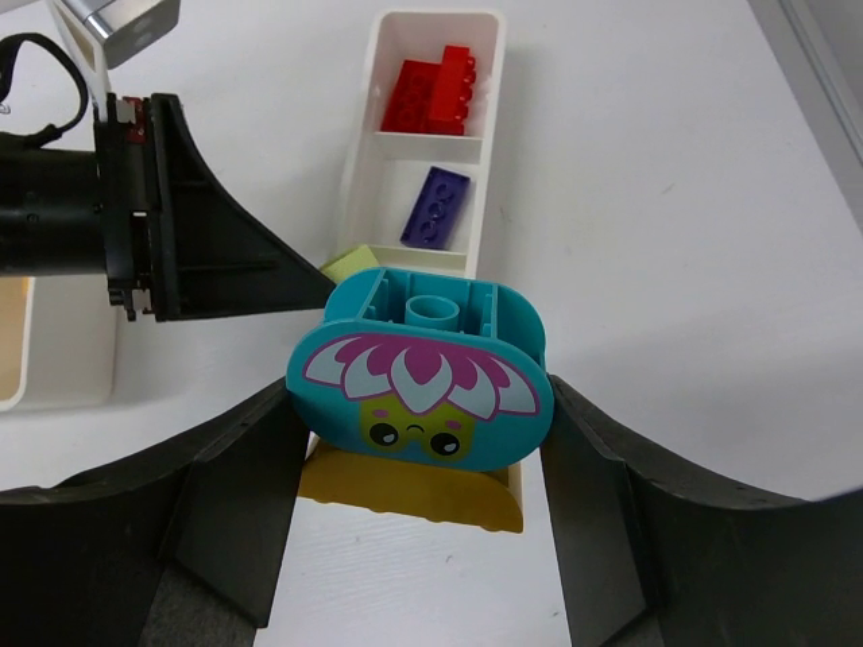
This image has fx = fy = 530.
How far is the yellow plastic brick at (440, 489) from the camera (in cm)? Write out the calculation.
Actual span ≈ 5.7 cm
Opposite edges: (302, 472), (520, 500)
Span in pixels = √((520 - 302)² + (500 - 472)²) = 220 px
Depth = focal length × actual span / span in pixels = 530 × 5.7 / 220 = 13.7 cm
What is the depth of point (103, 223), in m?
0.217
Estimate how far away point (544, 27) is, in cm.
43.5
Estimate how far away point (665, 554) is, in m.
0.063
